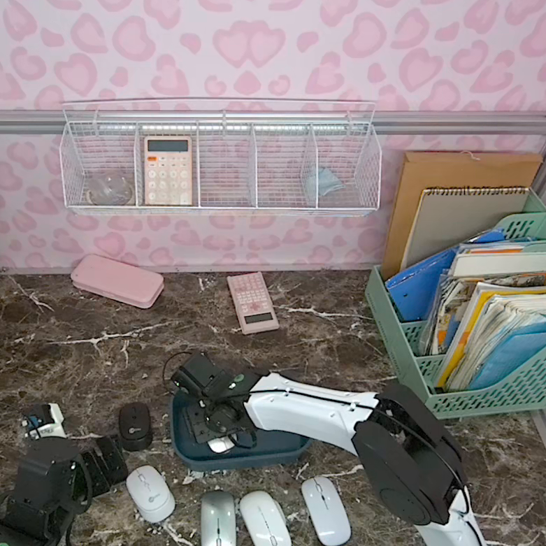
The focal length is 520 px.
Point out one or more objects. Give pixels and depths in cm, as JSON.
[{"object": "white round mouse", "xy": [147, 489], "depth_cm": 87.1}, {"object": "white mouse in box", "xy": [326, 508], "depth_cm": 85.2}, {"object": "black mouse", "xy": [135, 419], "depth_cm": 95.7}, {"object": "white slim mouse", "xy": [268, 526], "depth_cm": 83.0}, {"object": "pink pencil case", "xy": [103, 276], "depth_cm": 120.0}, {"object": "blue folder", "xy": [410, 293], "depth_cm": 102.1}]
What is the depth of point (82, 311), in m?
1.163
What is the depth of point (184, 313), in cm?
115.3
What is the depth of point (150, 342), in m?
1.101
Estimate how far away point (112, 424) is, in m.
0.980
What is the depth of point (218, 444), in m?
0.937
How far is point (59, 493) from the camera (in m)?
0.595
